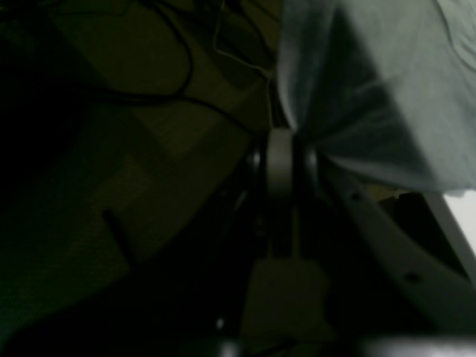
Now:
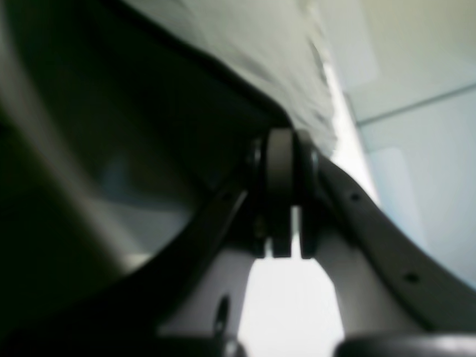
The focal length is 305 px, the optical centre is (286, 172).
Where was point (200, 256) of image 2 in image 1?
on the gripper
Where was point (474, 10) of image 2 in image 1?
out of view
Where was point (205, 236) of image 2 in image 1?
on the gripper
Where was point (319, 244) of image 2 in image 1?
on the gripper
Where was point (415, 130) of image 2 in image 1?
out of view
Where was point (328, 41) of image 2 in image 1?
out of view
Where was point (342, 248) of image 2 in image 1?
on the gripper
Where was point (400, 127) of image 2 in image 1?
out of view
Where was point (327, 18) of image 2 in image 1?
out of view
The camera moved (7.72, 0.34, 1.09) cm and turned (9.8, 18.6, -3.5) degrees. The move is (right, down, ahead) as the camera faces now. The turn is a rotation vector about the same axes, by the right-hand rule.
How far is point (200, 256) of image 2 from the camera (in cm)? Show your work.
In image 1: it moves with the camera, so can't triangulate
Estimated depth ≈ 6.2 cm
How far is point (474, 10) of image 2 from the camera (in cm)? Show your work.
In image 1: out of view, so can't triangulate
Estimated depth ≈ 68.8 cm
